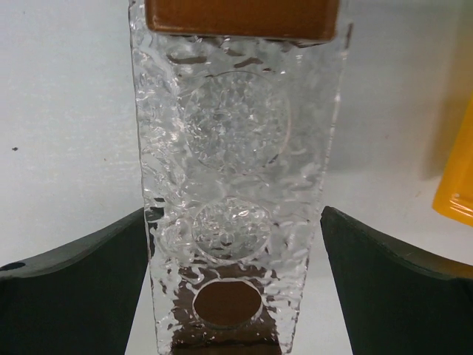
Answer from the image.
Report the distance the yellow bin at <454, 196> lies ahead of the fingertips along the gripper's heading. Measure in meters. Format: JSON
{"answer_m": 0.021}
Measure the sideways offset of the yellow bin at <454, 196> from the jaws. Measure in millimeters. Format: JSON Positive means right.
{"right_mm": 132}
